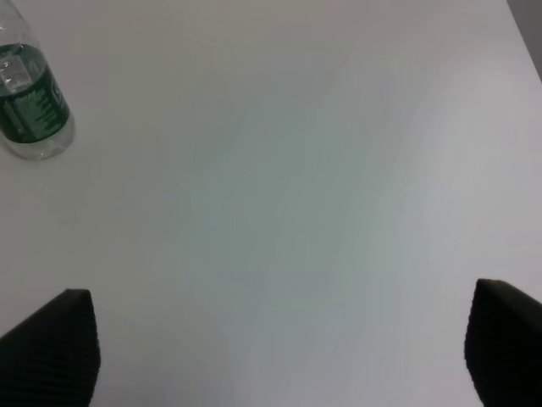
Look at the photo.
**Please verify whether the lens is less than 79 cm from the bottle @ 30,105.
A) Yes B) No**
A

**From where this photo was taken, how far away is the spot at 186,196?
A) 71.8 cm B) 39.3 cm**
B

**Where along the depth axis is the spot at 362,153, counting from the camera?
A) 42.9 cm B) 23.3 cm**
A

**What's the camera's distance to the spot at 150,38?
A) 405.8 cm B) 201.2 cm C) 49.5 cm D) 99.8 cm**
C

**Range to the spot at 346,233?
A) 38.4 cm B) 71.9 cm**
A

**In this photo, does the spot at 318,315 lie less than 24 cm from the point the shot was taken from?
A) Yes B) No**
B

